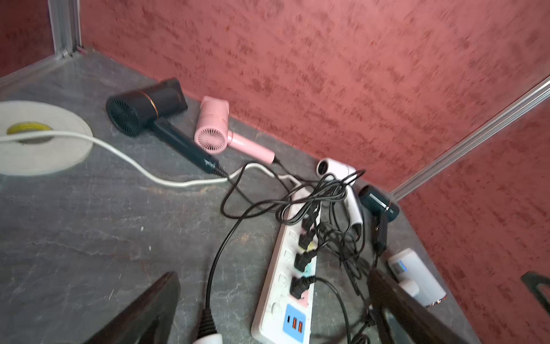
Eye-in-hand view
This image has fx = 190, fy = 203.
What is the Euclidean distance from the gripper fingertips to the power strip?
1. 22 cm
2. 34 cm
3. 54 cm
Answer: 1
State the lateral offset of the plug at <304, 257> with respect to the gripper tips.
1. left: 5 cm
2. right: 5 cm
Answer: 2
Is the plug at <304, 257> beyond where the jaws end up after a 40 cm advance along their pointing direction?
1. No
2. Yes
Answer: 1
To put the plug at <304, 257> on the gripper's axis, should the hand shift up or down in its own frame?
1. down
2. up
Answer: 1
